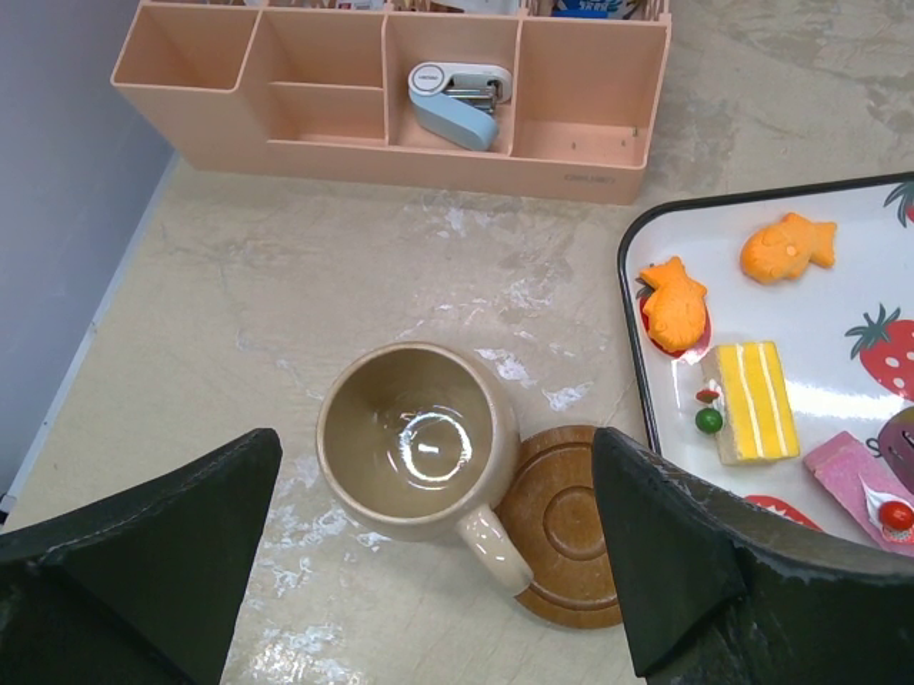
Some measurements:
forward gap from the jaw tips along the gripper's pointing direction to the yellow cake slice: 8 cm
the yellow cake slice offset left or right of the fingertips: right: 16 cm
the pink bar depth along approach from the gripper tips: 7 cm
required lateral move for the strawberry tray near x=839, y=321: right
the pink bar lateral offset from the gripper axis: right: 21 cm
